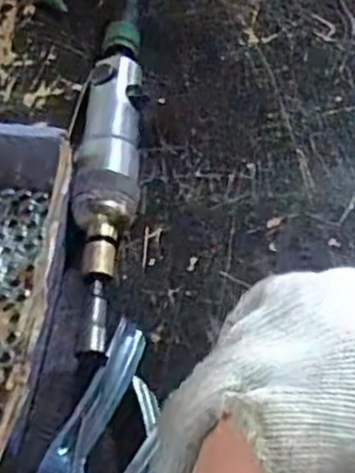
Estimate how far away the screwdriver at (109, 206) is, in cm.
45.3
